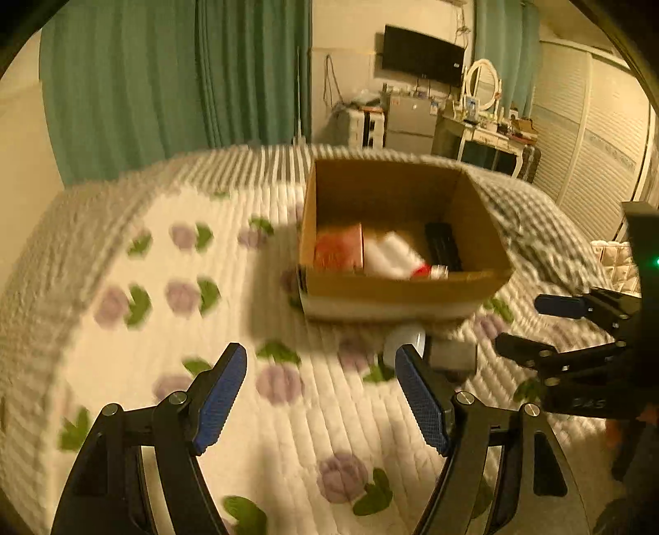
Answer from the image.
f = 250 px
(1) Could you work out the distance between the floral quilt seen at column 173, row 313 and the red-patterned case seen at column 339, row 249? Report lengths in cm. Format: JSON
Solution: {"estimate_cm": 21.2}
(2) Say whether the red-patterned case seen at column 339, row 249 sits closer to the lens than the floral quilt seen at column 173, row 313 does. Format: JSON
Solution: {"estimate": false}
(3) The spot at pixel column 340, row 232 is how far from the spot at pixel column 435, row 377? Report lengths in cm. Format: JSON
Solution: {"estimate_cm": 31.1}
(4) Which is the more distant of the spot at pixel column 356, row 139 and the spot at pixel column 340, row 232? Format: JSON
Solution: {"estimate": "spot at pixel column 356, row 139"}
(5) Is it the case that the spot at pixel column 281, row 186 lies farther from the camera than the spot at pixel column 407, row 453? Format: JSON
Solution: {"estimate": true}
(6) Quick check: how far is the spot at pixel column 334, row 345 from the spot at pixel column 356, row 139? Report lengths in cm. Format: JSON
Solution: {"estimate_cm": 171.0}
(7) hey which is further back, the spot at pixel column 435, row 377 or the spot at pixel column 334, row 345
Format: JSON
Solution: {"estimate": "spot at pixel column 334, row 345"}
